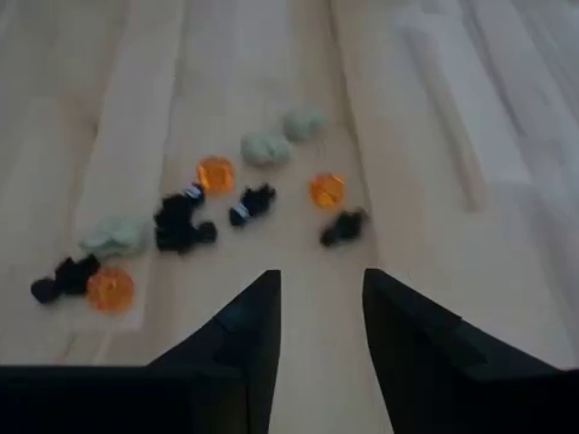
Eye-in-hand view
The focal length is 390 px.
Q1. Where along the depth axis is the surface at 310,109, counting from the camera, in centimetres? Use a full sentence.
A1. Measured from the camera, the surface at 310,109 is 28.3 cm away.

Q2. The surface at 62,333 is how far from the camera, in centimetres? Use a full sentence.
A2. Seen from the camera, the surface at 62,333 lies at a depth of 19.6 cm.

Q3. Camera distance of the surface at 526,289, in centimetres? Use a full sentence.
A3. The surface at 526,289 has a depth from the camera of 25.3 cm.

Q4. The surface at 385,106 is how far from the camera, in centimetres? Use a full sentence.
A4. Seen from the camera, the surface at 385,106 lies at a depth of 31.8 cm.

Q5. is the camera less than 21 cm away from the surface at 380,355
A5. yep

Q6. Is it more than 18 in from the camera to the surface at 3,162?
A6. nope

